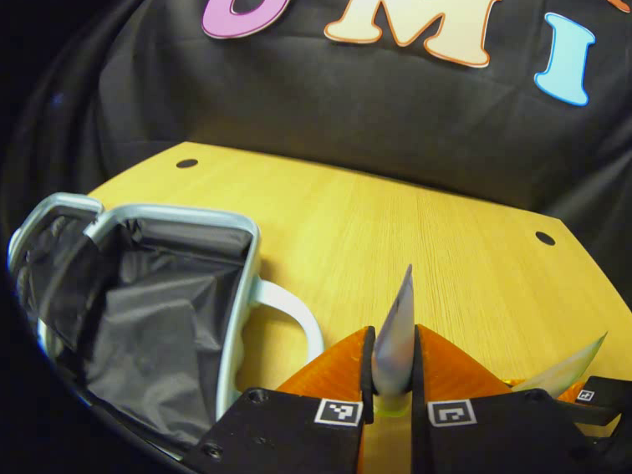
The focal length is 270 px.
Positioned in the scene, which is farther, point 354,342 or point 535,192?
point 535,192

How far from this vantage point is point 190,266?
0.316 meters

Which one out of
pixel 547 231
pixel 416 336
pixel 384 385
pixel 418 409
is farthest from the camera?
pixel 547 231

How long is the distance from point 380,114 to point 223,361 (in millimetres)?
561

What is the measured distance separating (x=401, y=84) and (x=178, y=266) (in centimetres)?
54.2

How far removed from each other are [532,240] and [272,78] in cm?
71.2

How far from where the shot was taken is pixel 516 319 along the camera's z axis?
26.1 centimetres

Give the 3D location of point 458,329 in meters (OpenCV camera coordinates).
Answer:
(0.155, 0.126, 0.259)

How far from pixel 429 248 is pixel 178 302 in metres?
0.367

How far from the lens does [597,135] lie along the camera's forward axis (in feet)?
1.090

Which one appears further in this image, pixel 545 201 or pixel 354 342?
pixel 545 201

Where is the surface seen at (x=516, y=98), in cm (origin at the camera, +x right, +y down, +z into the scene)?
(41.2, -35.3, 38.6)

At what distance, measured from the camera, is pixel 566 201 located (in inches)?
18.73

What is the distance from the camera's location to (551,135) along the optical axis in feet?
1.298

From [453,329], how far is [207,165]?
2.064 feet

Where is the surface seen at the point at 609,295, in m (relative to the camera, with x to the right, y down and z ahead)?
(0.537, 0.151, 0.265)

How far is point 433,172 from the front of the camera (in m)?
0.563

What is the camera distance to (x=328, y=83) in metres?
0.492

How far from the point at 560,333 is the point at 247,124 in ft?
2.608

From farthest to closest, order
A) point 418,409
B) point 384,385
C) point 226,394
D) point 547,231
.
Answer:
1. point 547,231
2. point 226,394
3. point 384,385
4. point 418,409

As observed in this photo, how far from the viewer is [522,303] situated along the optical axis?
0.285 metres

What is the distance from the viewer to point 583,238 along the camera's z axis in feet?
1.626

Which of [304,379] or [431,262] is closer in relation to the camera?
[304,379]
